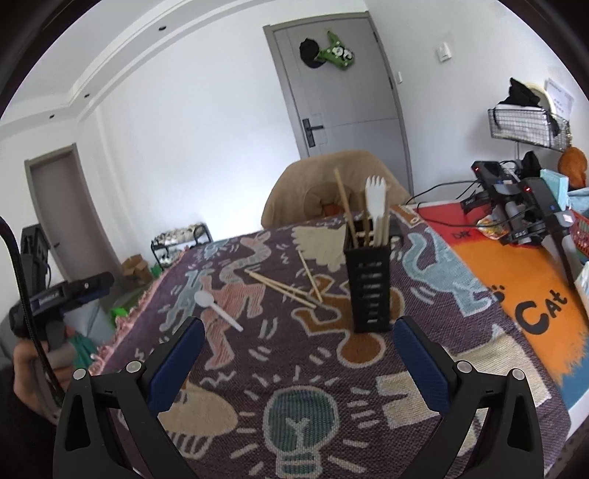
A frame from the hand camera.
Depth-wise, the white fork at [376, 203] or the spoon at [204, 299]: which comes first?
The white fork
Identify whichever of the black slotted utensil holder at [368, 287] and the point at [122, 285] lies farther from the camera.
The point at [122, 285]
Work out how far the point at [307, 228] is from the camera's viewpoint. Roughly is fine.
Around 60 centimeters
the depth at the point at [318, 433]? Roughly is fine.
Around 17 centimeters
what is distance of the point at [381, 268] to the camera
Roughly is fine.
Around 21 centimeters
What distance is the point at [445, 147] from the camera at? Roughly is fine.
Around 96 centimeters
